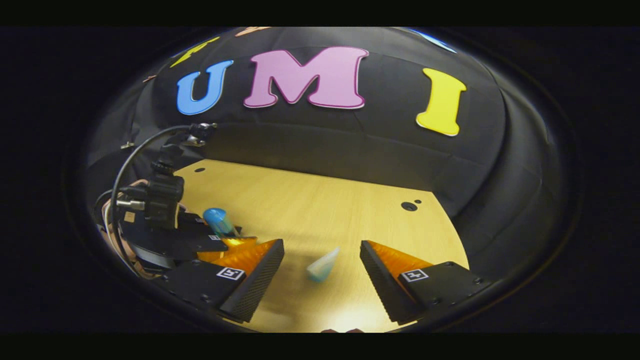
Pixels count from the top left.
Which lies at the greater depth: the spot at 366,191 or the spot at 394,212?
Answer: The spot at 366,191
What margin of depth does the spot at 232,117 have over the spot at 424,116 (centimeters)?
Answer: Around 11.8 cm
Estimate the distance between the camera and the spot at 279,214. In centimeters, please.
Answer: Around 34.5 cm
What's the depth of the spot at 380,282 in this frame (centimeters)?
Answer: Around 8.2 cm
